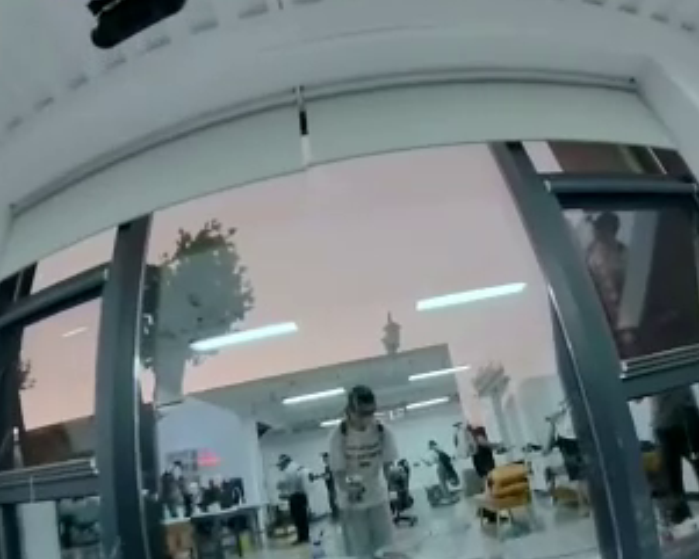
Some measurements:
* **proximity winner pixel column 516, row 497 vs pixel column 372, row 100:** pixel column 516, row 497
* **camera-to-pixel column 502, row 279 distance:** 1.28 m
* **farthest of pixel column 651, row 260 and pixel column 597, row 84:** pixel column 597, row 84
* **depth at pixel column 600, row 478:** 0.85 m
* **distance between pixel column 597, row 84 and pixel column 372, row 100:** 1.23 m
